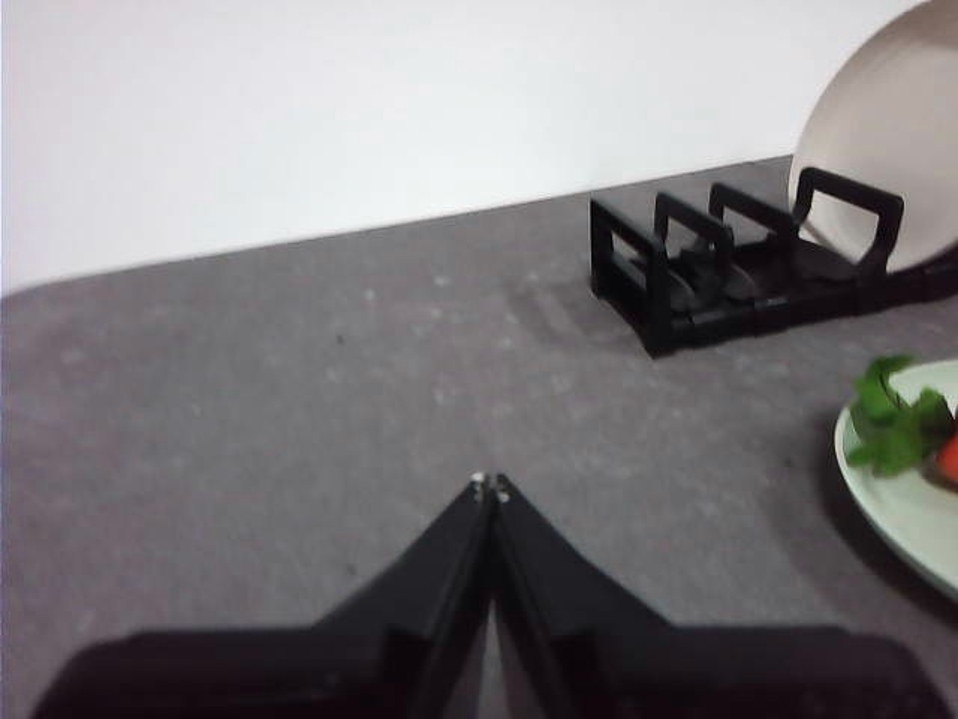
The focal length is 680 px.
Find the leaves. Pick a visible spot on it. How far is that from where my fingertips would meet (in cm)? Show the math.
Where the fingertips would meet: pixel (489, 498), depth ≈ 13.3 cm
Leaves: pixel (897, 424), depth ≈ 31.0 cm
Forward = object depth − fingertip depth = 31.0 − 13.3 = 17.7 cm
Right of the fingertips ≈ 18.4 cm
Down from the fingertips ≈ 0.2 cm
Straight-line distance = √(forward² + right² + down²) = √(17.7² + 18.4² + 0.2²) = 25.5 cm
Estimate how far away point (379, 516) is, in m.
0.342
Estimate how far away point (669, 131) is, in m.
0.816
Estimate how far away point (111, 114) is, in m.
0.667
